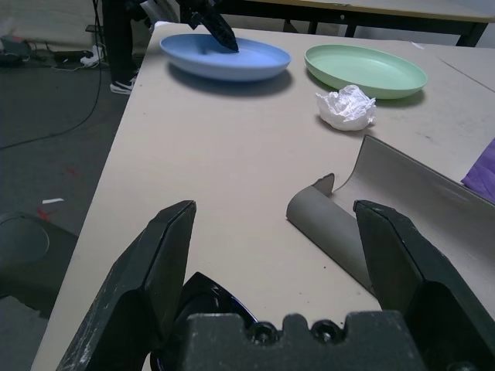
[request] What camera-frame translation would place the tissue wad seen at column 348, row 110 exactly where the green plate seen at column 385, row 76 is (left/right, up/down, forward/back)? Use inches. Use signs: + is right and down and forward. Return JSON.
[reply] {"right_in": 4.8, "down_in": -3.9, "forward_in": 6.6}
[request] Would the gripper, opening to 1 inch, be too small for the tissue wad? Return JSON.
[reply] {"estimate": true}
